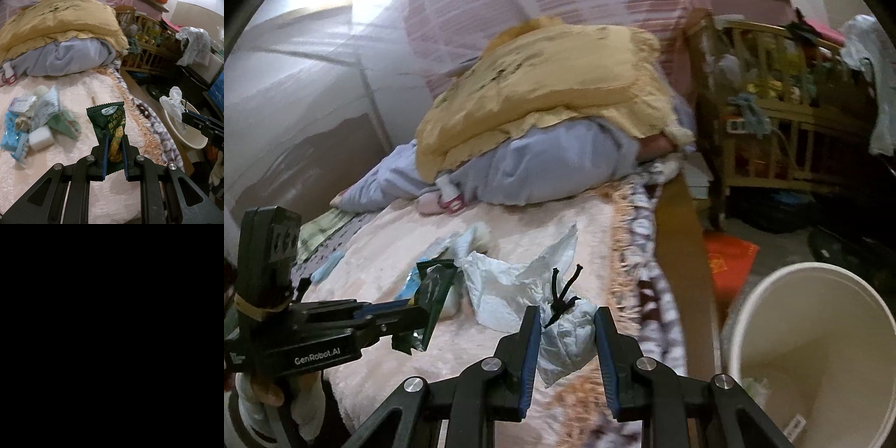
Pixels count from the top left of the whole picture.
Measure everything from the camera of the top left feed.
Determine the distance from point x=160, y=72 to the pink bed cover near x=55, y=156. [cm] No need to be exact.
142
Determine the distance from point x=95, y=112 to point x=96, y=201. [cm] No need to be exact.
16
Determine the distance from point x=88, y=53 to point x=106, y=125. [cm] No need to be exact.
30
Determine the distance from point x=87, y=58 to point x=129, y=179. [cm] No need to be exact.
36
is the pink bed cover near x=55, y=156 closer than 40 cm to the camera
Yes.
